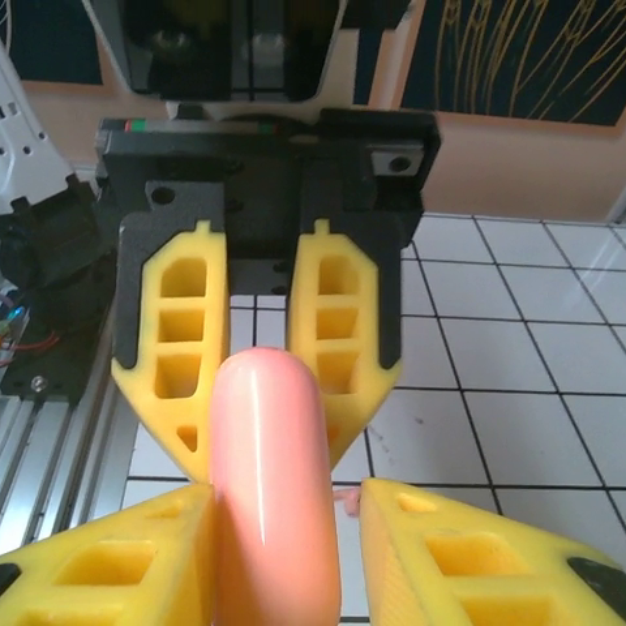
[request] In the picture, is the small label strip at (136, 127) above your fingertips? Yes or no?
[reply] yes
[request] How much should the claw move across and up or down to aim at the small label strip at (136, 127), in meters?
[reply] left 0.041 meters, up 0.056 meters
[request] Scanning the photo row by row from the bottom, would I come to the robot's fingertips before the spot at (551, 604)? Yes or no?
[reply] no
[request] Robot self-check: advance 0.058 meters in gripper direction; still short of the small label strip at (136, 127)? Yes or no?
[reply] yes
